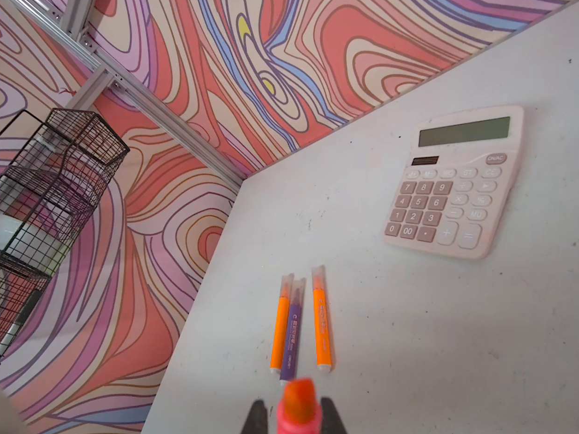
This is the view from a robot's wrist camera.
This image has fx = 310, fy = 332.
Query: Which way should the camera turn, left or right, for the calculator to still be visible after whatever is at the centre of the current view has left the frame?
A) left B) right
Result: B
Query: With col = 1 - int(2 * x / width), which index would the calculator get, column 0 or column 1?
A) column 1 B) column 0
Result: B
